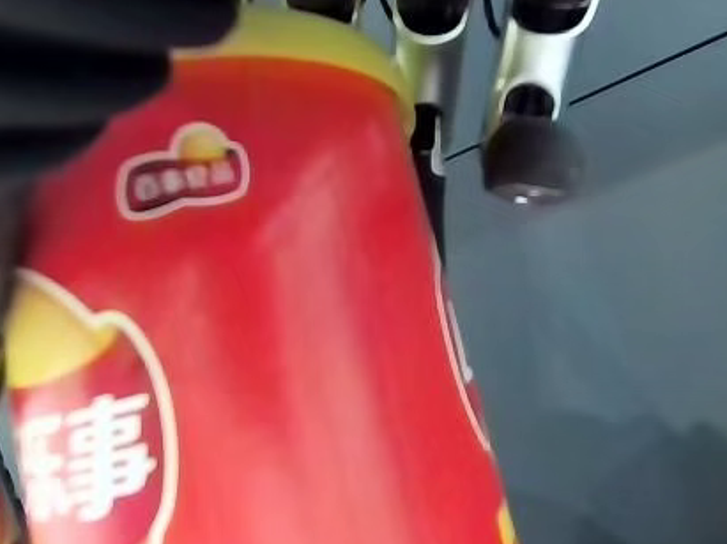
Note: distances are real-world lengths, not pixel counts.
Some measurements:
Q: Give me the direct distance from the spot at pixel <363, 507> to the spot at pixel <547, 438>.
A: 21.4 cm
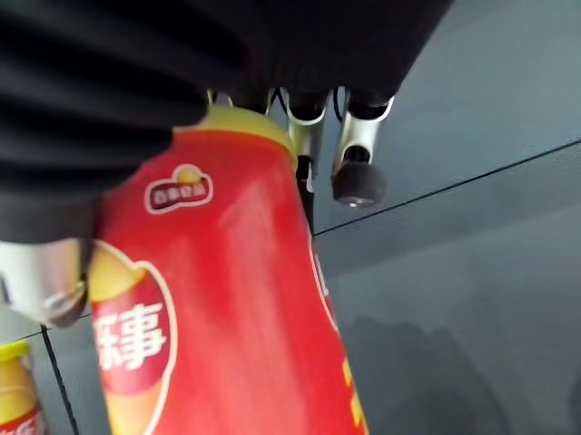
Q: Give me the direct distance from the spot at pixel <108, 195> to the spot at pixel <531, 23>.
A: 30.6 cm
